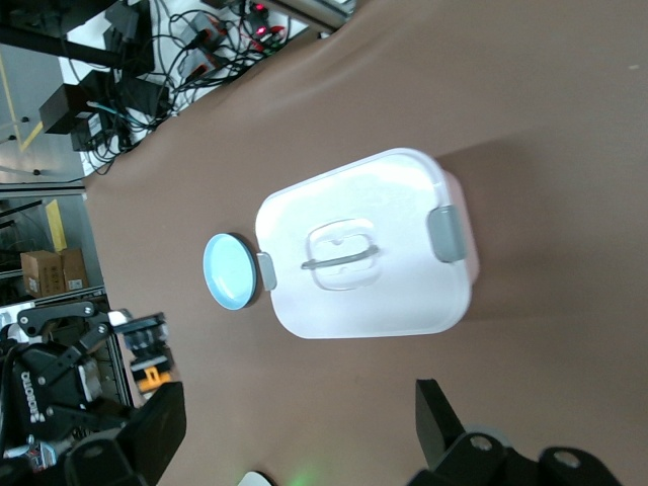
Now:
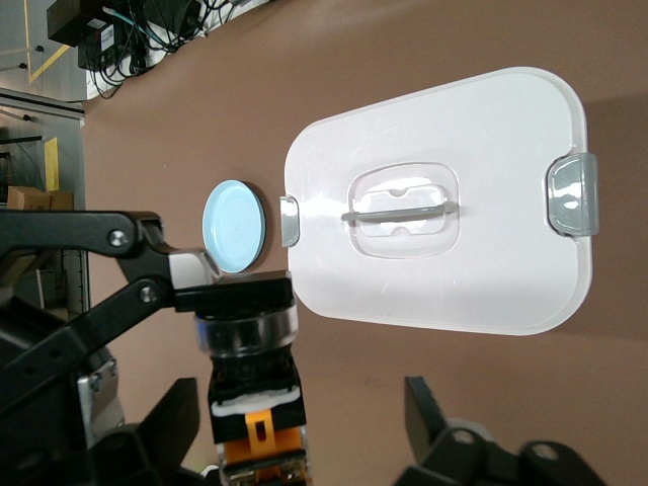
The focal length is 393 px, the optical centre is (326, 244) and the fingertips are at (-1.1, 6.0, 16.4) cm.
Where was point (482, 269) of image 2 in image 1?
[401, 291]
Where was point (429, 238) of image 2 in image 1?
[364, 272]
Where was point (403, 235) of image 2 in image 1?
[347, 272]
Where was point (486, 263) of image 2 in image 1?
[403, 286]
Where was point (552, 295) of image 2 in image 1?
[446, 302]
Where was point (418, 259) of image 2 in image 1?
[360, 288]
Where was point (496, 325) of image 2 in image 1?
[419, 328]
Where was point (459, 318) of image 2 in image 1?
[395, 326]
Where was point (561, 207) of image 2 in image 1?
[439, 244]
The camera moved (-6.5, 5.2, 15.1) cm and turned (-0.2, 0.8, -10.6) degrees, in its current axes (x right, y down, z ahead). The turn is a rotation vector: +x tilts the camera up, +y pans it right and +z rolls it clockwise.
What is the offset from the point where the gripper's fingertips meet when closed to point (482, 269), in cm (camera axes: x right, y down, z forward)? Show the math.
In image 1: (401, 291)
Lens distortion: small
Corrected for the turn = (401, 291) rotated by (0.2, -0.8, 10.6) degrees = (386, 302)
Shift in x = 386 - 482 = -96 px
Pixels from centre = 386 - 326 = 60 px
Depth = (focal length * move right - pixels from centre * move ahead) / shift = (393 * (-6.5) - 60 * 15.1) / (-96) = (-2554.5 - 906) / (-96) = -3460.5 / (-96) = 36.0 cm
Right of the camera = (x - centre x) * depth / focal length = (482 - 326) * 36.0 / 393 = 14.3 cm
Down from the camera = (y - centre y) * depth / focal length = (269 - 244) * 36.0 / 393 = 2.3 cm
From the fingertips = (right, down, depth) - fingertips = (14.3, 2.3, 36.0) - (-1.1, 6.0, 16.4) = (15.4, -3.7, 19.6) cm
Between the fingers? no
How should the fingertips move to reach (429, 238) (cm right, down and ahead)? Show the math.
In image 1: (364, 272)
Lens distortion: small
Corrected for the turn = (364, 272) rotated by (0.2, -0.8, 10.6) degrees = (353, 277)
Shift in x = 353 - 429 = -76 px
Pixels from centre = 353 - 326 = 27 px
Depth = (focal length * move right - pixels from centre * move ahead) / shift = (393 * (-6.5) - 27 * 15.1) / (-76) = (-2554.5 - 407.7) / (-76) = -2962.2 / (-76) = 39.0 cm
Right of the camera = (x - centre x) * depth / focal length = (429 - 326) * 39.0 / 393 = 10.2 cm
Down from the camera = (y - centre y) * depth / focal length = (238 - 244) * 39.0 / 393 = -0.6 cm
From the fingertips = (right, down, depth) - fingertips = (10.2, -0.6, 39.0) - (-1.1, 6.0, 16.4) = (11.3, -6.6, 22.6) cm
Between the fingers? no
